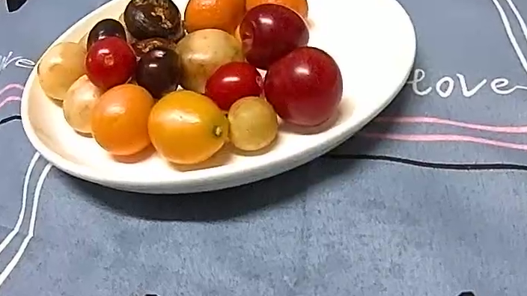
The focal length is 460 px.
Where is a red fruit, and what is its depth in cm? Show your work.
Position in the image: (303, 84)
Endpoints: (275, 110), (336, 64)
Span in the image = √((336 - 275)² + (110 - 64)²) = 76 px
Actual span ≈ 4.0 cm
Depth = focal length · actual span / span in the image = 460 · 4.0 / 76 = 24.2 cm
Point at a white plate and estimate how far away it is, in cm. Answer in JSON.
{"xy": [357, 19], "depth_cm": 31.1}
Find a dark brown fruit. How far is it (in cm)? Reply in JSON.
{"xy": [150, 16], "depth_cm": 29.4}
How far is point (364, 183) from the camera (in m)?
0.225
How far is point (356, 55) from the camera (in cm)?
29.3
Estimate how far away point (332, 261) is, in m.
0.197
